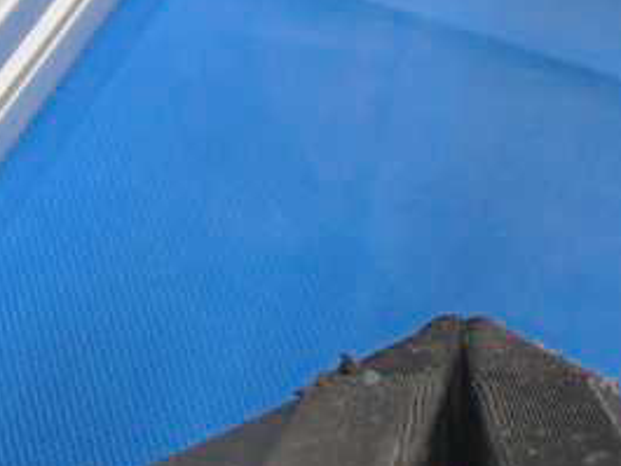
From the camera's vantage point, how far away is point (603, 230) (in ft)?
0.892

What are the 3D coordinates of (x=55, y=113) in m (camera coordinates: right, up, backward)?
(-0.048, 0.023, -0.291)

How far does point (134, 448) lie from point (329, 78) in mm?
88

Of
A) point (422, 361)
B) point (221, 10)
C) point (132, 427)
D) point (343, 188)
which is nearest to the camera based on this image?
point (422, 361)

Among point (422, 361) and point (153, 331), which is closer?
point (422, 361)

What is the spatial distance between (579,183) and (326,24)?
0.206 ft

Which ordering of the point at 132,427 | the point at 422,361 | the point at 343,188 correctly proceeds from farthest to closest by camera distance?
the point at 343,188, the point at 132,427, the point at 422,361

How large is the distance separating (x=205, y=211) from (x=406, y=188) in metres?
0.037

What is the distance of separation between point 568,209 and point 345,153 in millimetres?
43

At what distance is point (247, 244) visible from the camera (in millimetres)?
271

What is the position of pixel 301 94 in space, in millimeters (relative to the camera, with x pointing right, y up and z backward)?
(-2, 27, -293)

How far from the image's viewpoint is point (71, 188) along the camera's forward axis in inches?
11.01

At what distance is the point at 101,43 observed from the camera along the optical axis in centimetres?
30.2

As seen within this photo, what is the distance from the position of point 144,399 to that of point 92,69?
0.251 feet

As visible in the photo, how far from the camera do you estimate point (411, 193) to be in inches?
10.93

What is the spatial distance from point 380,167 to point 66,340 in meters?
0.067

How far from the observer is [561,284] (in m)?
0.265

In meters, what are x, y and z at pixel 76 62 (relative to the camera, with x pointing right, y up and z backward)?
(-0.046, 0.033, -0.299)

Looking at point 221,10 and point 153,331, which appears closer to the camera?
point 153,331

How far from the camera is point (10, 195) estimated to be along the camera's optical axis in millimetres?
279

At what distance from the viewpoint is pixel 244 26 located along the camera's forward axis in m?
0.304

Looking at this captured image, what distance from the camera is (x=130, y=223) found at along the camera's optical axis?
0.274m

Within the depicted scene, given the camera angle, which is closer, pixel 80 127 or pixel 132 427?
pixel 132 427
